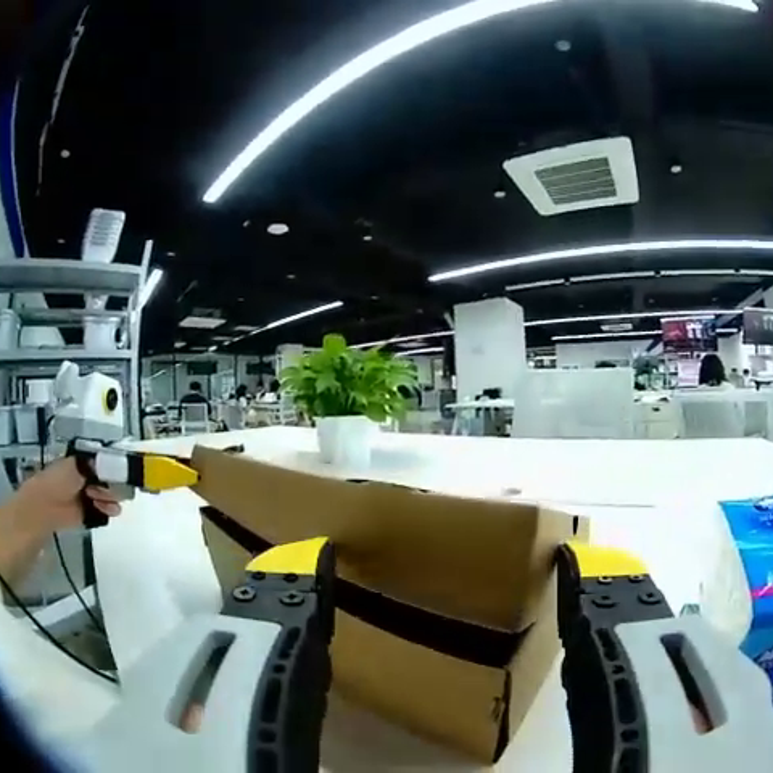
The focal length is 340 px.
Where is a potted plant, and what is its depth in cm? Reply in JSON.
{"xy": [348, 387], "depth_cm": 79.1}
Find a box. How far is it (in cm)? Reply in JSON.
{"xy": [483, 599], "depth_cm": 8.7}
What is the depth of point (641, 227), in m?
2.820
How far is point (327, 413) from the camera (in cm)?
81.0
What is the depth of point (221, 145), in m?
1.572
